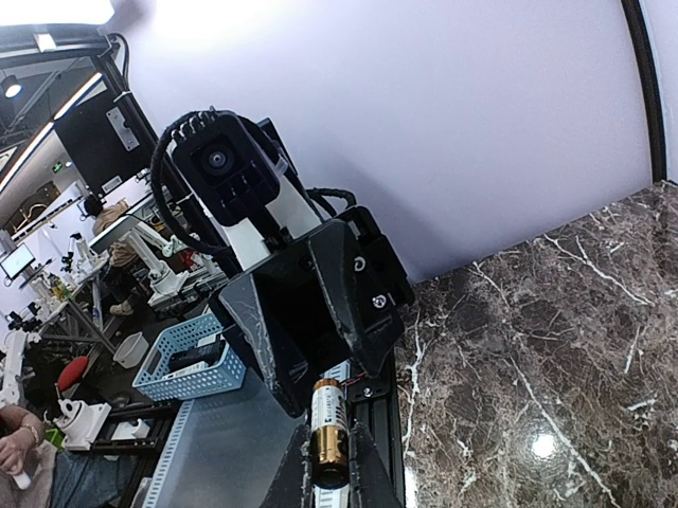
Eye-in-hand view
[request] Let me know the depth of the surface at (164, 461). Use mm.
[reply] Estimated at 596 millimeters.
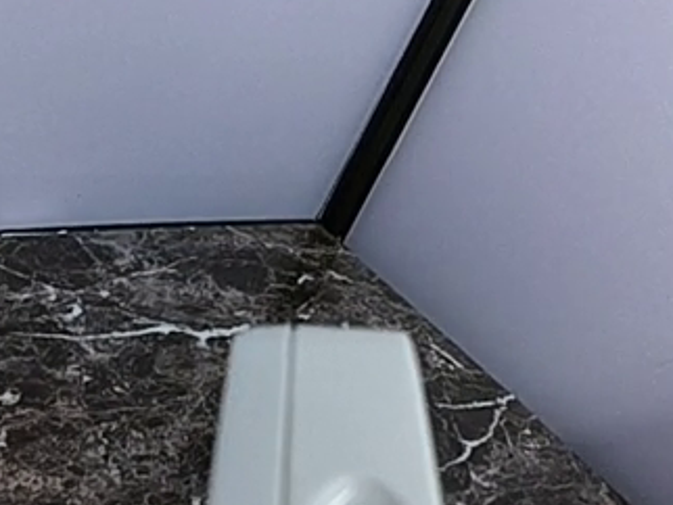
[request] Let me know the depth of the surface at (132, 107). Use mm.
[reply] Estimated at 586 millimeters.
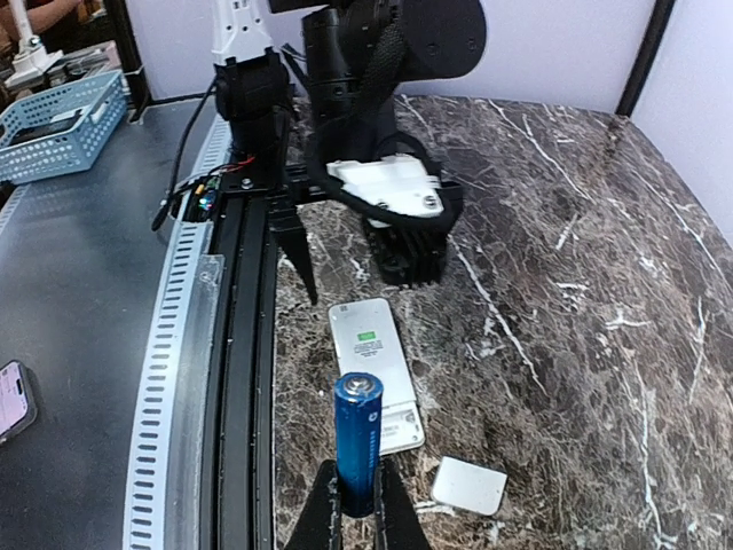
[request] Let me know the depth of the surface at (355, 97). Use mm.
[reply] Estimated at 216 millimeters.
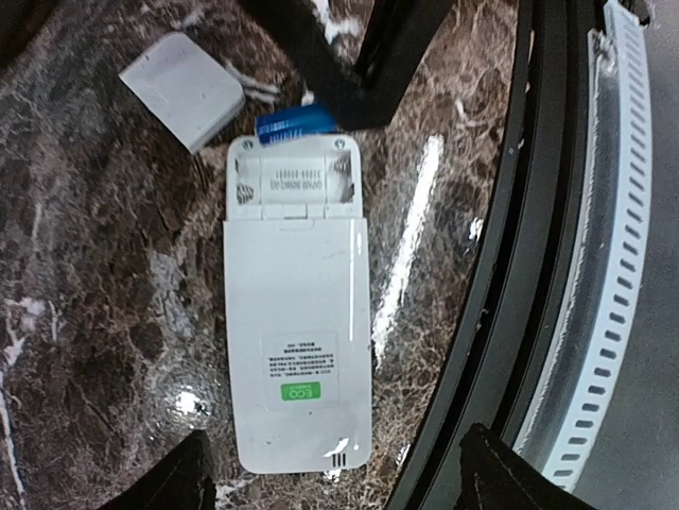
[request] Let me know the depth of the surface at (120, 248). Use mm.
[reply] Estimated at 141 millimeters.
